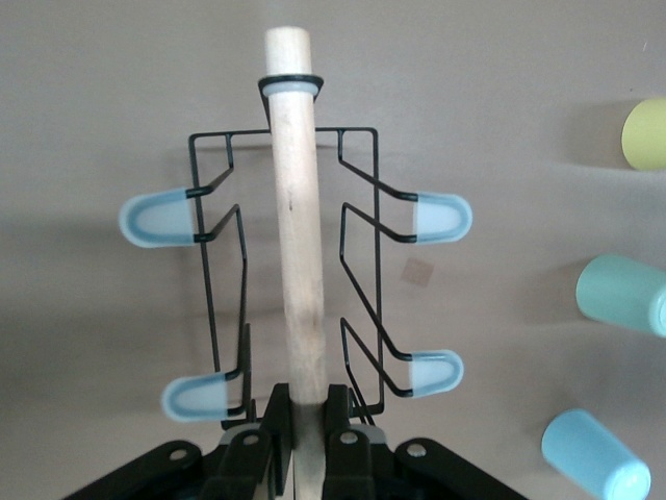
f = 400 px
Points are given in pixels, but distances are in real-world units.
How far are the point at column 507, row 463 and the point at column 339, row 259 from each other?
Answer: about 32.8 centimeters
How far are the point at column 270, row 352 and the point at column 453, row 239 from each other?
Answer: about 26.7 centimeters
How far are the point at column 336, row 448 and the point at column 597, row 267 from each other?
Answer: about 42.7 centimeters
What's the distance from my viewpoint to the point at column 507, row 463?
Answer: about 47.4 centimeters
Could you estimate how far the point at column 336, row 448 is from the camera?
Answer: about 11.3 centimeters
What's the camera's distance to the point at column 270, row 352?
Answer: about 37.8 centimeters
